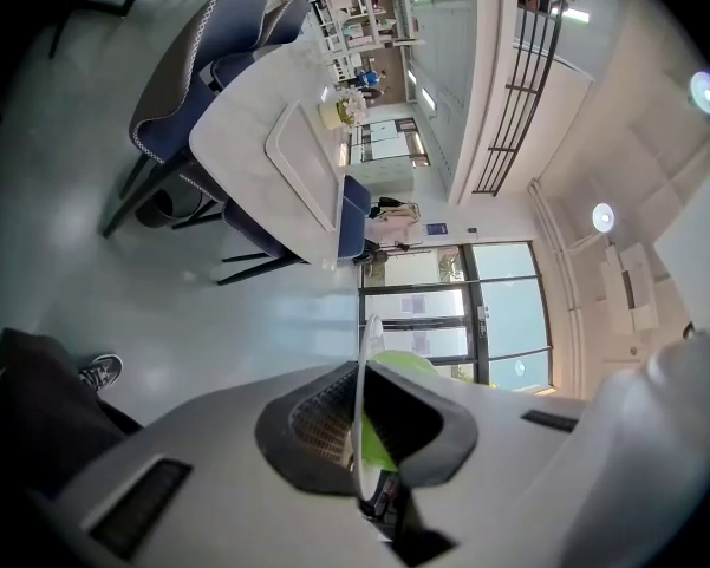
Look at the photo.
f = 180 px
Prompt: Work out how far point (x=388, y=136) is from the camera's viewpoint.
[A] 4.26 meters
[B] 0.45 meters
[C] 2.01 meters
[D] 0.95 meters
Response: A

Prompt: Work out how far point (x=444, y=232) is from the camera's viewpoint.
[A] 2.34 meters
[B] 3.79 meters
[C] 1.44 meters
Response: B

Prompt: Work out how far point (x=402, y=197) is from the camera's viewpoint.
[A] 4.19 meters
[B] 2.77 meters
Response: A

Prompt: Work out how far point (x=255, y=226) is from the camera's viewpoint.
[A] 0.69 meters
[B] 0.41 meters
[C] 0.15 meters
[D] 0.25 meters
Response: A

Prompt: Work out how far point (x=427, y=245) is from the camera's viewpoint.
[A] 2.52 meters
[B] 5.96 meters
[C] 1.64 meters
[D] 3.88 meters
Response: D

